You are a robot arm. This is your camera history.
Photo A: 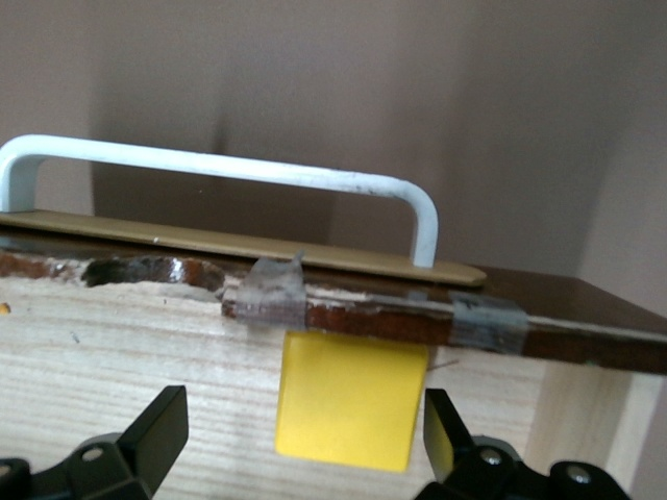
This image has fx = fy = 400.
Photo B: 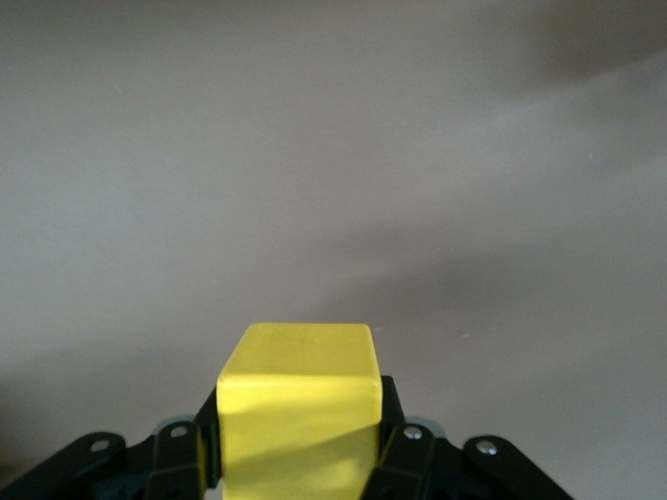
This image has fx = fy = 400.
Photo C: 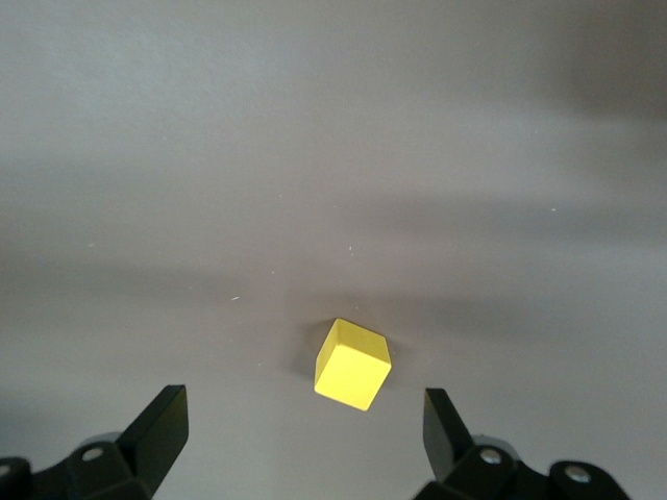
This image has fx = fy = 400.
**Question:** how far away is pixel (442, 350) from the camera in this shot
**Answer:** 0.378 m.

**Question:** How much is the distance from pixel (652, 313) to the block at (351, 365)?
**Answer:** 0.283 m.

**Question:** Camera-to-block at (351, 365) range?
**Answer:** 0.327 m.

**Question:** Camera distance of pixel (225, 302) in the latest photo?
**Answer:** 0.364 m.

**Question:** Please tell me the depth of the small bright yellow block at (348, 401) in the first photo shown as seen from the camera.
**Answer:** 0.146 m.

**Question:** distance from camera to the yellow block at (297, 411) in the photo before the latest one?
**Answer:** 0.122 m.

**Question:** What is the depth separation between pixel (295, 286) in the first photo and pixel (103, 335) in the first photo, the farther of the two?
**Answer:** 0.076 m.

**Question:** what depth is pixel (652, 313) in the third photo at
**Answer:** 0.367 m.

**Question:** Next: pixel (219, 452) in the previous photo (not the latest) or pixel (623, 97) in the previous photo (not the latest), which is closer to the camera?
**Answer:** Pixel (219, 452) in the previous photo (not the latest).

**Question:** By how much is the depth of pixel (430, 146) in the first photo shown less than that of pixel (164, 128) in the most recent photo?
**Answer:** 0.047 m.

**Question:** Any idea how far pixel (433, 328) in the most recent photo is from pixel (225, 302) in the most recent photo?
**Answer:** 0.192 m.

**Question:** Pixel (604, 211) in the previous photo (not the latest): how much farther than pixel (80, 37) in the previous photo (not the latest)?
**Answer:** 0.065 m.

